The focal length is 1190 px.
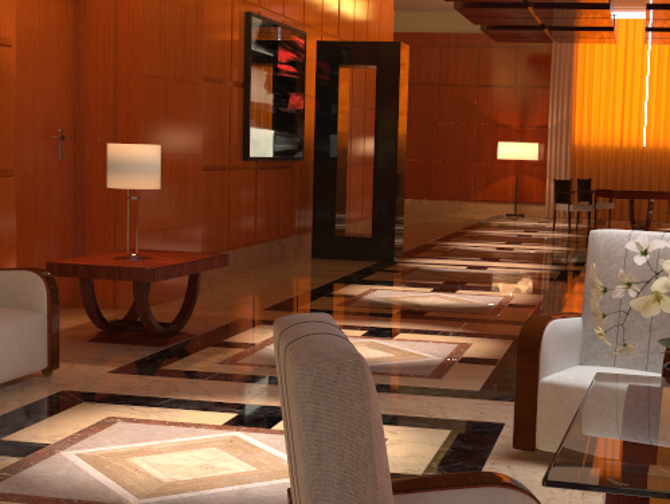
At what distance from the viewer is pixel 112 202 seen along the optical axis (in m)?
9.17

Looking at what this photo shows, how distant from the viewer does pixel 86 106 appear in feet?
30.1

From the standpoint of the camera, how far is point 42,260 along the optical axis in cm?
880

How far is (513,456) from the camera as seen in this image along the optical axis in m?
5.04

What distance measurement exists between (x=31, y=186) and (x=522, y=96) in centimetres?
1727

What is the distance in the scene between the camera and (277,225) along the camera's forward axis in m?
13.1

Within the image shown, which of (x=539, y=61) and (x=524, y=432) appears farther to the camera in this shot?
(x=539, y=61)

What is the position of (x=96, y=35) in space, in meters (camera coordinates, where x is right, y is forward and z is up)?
(-1.79, 9.09, 1.62)

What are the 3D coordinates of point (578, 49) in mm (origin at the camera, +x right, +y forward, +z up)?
(4955, 24105, 4132)

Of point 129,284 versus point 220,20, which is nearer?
point 129,284

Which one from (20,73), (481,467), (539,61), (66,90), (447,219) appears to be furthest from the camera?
(539,61)

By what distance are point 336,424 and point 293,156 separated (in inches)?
457

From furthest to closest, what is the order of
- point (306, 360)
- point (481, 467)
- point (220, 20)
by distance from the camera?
point (220, 20), point (481, 467), point (306, 360)

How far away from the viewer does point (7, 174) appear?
7590mm

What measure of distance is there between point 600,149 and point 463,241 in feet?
26.5

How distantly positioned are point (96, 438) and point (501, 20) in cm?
1399

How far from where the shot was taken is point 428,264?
1358cm

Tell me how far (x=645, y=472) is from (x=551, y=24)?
52.7 feet

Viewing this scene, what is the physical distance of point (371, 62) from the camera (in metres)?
13.5

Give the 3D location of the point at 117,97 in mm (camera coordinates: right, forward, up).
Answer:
(-1633, 9110, 1162)

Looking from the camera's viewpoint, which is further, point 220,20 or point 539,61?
point 539,61

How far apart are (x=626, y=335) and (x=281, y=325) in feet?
10.4

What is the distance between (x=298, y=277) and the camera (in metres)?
11.8
